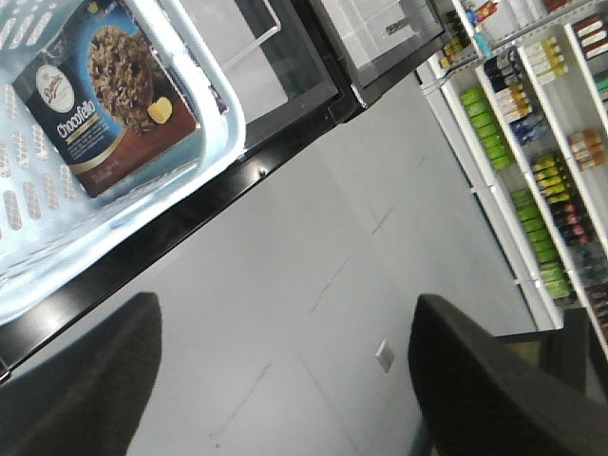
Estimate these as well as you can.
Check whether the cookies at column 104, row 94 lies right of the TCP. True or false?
False.

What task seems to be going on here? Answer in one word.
Shopping

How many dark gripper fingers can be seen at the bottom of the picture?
There are two dark gripper fingers.

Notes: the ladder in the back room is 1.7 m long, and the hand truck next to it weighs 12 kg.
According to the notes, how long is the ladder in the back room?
1.7 m long

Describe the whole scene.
A tilted view of what looks like a store aisle with a smooth grey floor. A pale blue perforated basket at the upper left holds a dark Chocofello box, beside a glass-fronted case. Shelves of colourful bottles and packages run along the right, and dark gripper fingers show at the bottom.

